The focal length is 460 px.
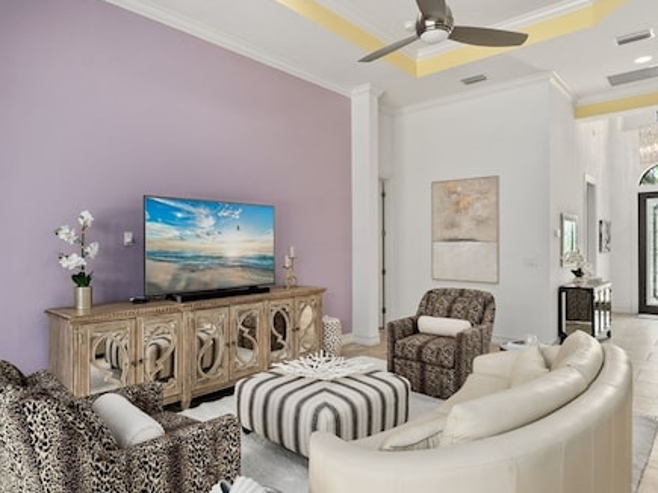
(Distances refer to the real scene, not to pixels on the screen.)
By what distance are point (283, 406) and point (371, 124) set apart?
429 centimetres

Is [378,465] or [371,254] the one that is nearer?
[378,465]

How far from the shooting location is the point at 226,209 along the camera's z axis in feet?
13.9

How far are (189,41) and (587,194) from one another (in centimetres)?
707

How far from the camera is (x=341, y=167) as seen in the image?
6.01m

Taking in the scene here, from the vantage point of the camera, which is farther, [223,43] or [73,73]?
[223,43]

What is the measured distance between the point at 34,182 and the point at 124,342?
133 centimetres

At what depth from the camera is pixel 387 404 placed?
2.86 metres

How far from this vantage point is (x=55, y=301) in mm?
3365

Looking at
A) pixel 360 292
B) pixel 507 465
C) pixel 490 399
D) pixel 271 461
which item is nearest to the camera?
pixel 507 465

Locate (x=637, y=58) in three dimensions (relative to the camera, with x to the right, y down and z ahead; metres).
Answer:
(3.46, -2.12, 5.33)

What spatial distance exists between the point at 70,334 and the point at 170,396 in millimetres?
930

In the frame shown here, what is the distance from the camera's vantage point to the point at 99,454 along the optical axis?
147cm

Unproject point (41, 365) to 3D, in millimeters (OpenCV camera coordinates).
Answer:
(-2111, 871, 3303)

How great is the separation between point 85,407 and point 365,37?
4.52 meters

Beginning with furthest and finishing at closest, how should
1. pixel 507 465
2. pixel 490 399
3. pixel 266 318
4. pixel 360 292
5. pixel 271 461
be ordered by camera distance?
pixel 360 292, pixel 266 318, pixel 271 461, pixel 490 399, pixel 507 465

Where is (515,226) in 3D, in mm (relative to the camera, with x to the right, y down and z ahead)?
(2388, -263, 6048)

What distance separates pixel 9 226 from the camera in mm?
3130

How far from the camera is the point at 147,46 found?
394 cm

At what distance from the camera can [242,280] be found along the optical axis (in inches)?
172

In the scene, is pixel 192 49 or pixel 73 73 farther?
pixel 192 49

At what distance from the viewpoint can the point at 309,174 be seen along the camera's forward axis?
5535mm

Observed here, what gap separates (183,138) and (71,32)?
117 centimetres
